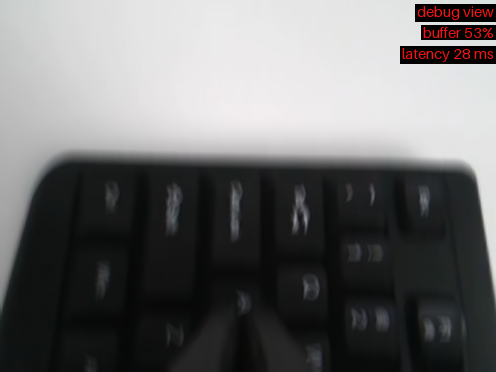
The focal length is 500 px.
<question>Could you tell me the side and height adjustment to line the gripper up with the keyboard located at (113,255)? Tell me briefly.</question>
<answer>About 3.6 centimetres to the left and 1.5 centimetres up.</answer>
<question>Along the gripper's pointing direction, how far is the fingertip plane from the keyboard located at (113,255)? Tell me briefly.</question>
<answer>3.0 centimetres ahead.</answer>
